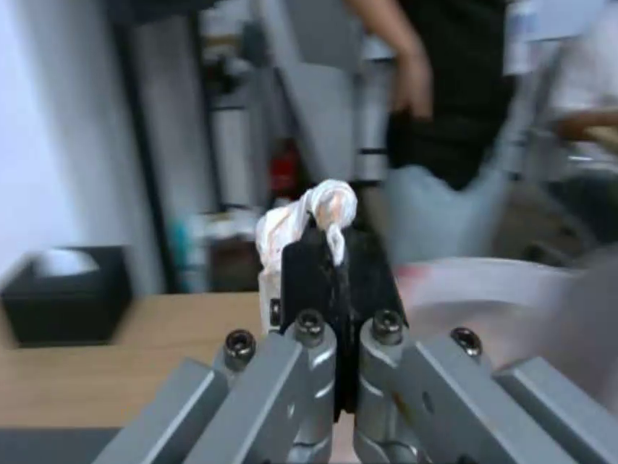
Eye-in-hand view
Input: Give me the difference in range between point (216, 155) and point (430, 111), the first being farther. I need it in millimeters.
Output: 480 mm
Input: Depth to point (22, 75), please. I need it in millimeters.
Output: 563 mm
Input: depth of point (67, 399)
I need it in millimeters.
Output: 549 mm
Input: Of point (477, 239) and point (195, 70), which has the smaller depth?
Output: point (477, 239)
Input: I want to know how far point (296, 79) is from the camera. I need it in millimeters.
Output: 2567 mm
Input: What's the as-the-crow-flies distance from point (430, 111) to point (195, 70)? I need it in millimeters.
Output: 760 mm
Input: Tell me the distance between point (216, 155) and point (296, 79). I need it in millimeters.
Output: 1425 mm
